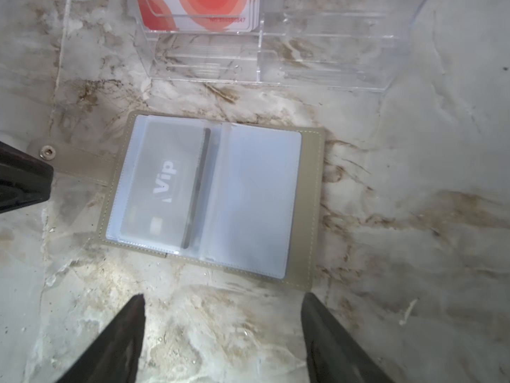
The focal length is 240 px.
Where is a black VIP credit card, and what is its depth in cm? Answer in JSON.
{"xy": [170, 160], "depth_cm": 18.6}
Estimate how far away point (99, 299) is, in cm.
17.3
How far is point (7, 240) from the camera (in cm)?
19.4
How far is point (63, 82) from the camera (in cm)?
22.5
